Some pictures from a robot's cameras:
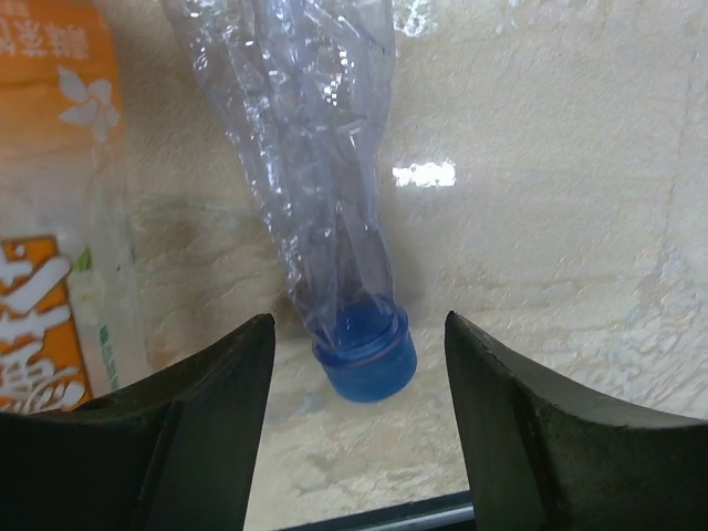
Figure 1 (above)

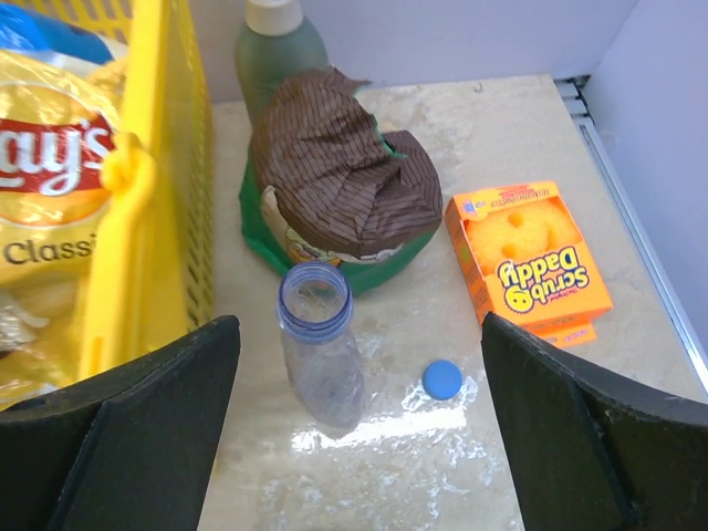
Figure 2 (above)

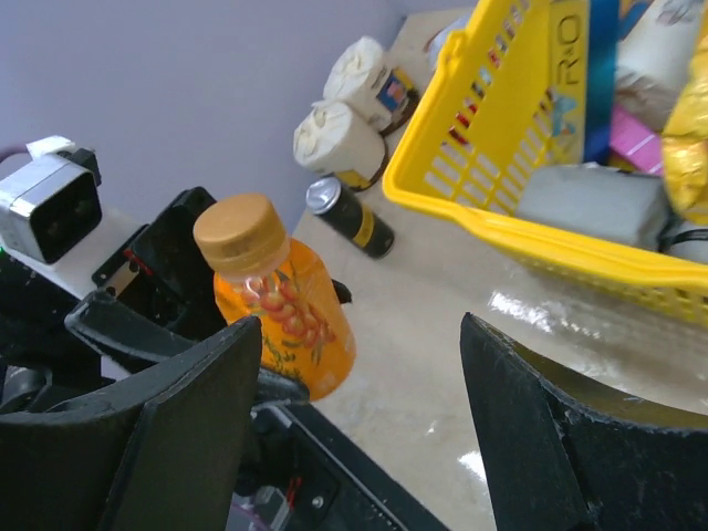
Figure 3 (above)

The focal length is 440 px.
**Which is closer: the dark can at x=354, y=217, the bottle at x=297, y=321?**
The bottle

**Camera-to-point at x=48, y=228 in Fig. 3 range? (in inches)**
8.2 inches

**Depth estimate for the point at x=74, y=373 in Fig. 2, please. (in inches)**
9.9 inches

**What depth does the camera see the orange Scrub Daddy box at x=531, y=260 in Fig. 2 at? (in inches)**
15.1 inches

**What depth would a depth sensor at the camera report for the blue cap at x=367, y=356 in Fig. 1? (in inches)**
5.5 inches

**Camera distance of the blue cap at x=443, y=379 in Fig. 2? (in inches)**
14.4 inches

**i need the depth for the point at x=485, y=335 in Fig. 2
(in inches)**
5.7 inches

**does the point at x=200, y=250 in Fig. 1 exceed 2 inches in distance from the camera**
Yep

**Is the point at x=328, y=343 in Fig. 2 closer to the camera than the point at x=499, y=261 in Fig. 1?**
Nope

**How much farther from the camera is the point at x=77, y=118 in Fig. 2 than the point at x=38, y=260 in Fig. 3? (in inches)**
1.3 inches

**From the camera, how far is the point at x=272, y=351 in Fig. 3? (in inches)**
8.6 inches

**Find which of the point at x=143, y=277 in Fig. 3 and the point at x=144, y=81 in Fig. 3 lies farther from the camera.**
The point at x=144, y=81 in Fig. 3

